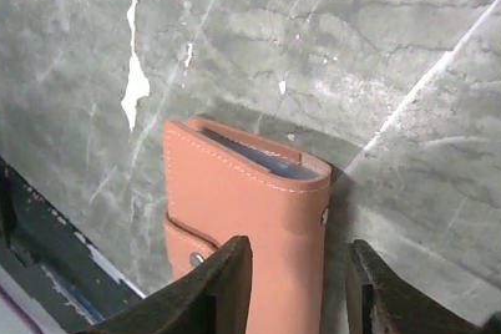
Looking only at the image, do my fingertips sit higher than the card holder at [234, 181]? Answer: No.
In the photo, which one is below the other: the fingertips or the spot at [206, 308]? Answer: The spot at [206, 308] appears below the fingertips in the photo.
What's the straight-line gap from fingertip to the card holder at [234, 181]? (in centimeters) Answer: From the fingertips, the distance to the card holder at [234, 181] comes to 4 centimeters.
